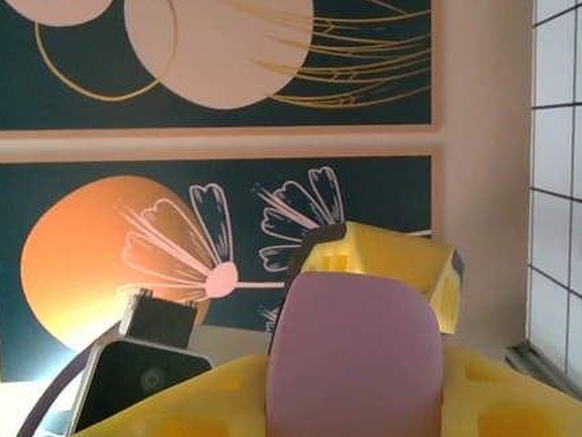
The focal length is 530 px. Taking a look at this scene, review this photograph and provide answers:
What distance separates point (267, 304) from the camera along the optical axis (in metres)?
0.771

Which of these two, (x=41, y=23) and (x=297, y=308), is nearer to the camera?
(x=297, y=308)

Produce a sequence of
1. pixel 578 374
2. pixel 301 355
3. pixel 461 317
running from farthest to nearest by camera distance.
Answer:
pixel 461 317
pixel 578 374
pixel 301 355

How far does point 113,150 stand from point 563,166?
57.3cm

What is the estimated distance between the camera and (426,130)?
721 millimetres

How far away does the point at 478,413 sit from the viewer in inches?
2.73

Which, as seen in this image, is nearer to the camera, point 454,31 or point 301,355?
point 301,355

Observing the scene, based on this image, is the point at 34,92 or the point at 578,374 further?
the point at 34,92

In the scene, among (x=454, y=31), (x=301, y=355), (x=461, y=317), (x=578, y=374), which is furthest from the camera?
(x=461, y=317)

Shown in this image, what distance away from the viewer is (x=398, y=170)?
73.3 cm

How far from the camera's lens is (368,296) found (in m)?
0.079

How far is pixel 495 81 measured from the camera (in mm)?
701

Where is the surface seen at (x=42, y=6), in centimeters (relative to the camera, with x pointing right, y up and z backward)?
(-32.8, 28.1, -71.6)

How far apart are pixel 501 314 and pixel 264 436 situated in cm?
75.1

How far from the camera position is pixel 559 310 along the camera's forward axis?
586 millimetres

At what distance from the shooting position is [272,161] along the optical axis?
2.426ft

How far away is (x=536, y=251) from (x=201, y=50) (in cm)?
51.1

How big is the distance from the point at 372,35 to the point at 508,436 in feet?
2.301

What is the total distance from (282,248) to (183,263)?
13.9 cm

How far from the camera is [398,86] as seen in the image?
716mm

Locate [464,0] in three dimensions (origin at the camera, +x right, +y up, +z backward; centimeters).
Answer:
(23.6, 29.7, -69.1)

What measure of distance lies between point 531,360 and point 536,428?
0.680 meters

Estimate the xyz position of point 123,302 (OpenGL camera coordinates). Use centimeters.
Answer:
(-23.4, -11.7, -77.7)
